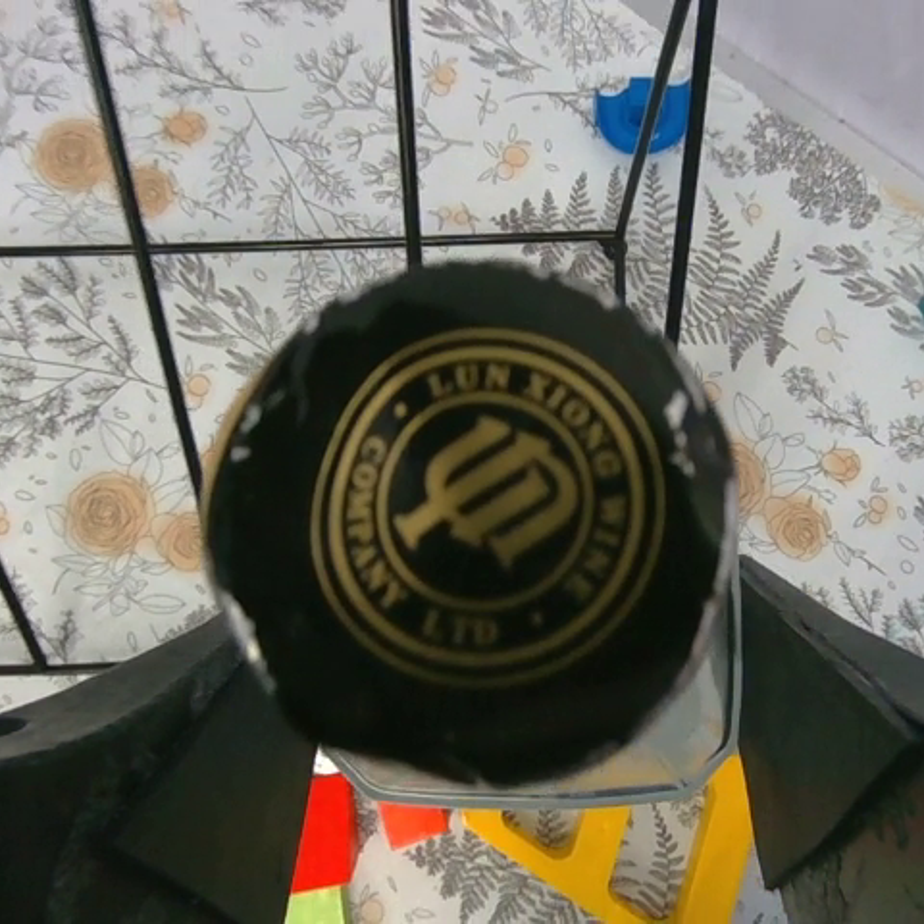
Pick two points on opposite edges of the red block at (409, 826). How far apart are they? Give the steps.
Physical size ≈ 2.7 cm
Edges: (384, 826), (447, 826)
Apparent size = 447 − 384 = 63 px
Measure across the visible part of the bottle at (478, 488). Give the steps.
Physical size ≈ 4.9 cm
Edges: (405, 763), (537, 273)
Apparent size = √((537 − 405)² + (763 − 273)²) = 507 px
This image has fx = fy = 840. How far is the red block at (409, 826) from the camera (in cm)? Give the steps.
Distance from the camera = focal length × physical size ÷ apparent size = 840 × 2.7 ÷ 63 = 36.0 cm
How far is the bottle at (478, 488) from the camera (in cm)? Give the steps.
Distance from the camera = focal length × physical size ÷ apparent size = 840 × 4.9 ÷ 507 = 8.1 cm
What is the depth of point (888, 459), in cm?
40.7
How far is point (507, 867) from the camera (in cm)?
36.5
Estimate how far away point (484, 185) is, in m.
0.42
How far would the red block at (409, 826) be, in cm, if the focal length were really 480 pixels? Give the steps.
Distance from the camera = focal length × physical size ÷ apparent size = 480 × 2.7 ÷ 63 = 20.6 cm
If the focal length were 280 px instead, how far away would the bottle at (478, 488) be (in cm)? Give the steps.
Distance from the camera = focal length × physical size ÷ apparent size = 280 × 4.9 ÷ 507 = 2.7 cm
